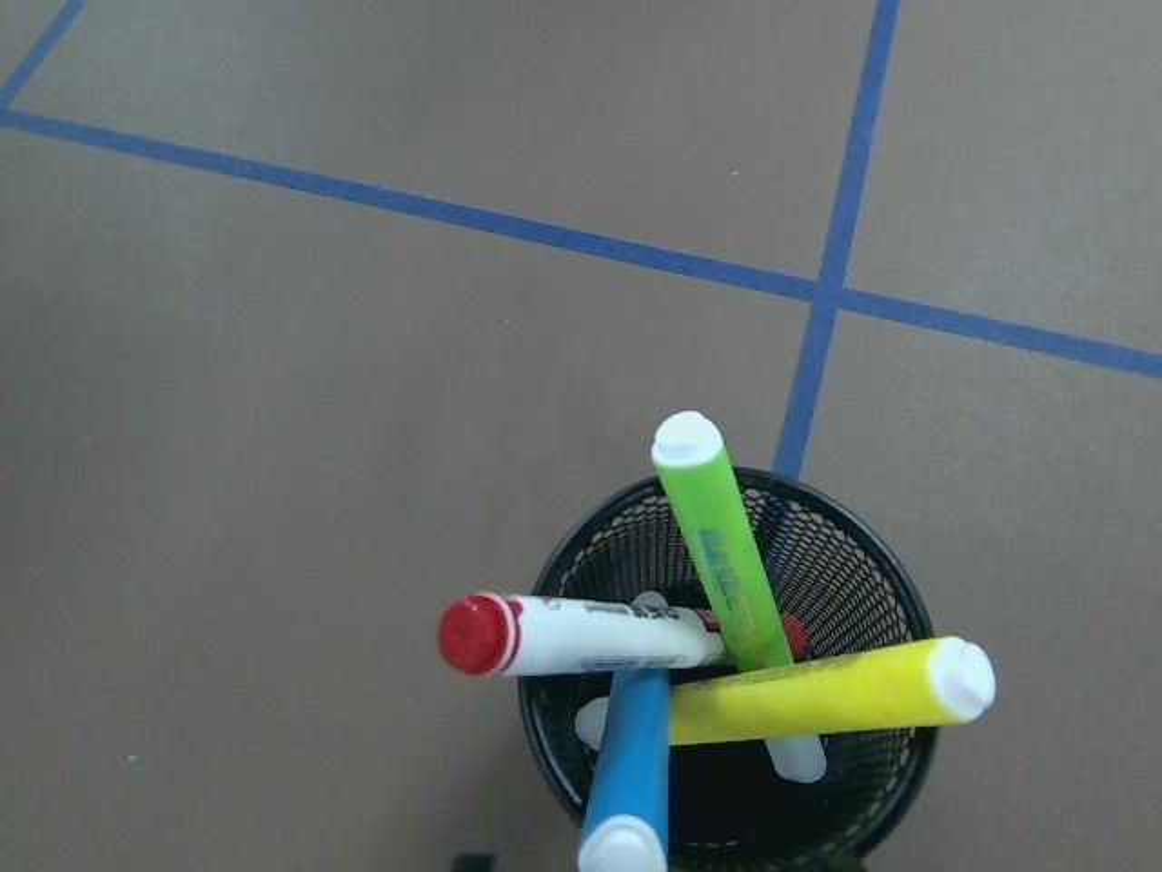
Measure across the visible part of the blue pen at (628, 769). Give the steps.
True size ≈ 1.4 cm
Opposite edges: (595, 769), (666, 770)
Size in pixels = sqrt((666 - 595)^2 + (770 - 769)^2) = 71 px
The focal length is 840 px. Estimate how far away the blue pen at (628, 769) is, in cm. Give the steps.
Distance from the camera = focal length * true size / size in pixels = 840 * 1.4 / 71 = 16.6 cm
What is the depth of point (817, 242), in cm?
33.7
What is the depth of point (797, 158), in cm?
35.5
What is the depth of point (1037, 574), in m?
0.28
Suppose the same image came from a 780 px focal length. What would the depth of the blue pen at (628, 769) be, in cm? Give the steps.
Distance from the camera = focal length * true size / size in pixels = 780 * 1.4 / 71 = 15.4 cm
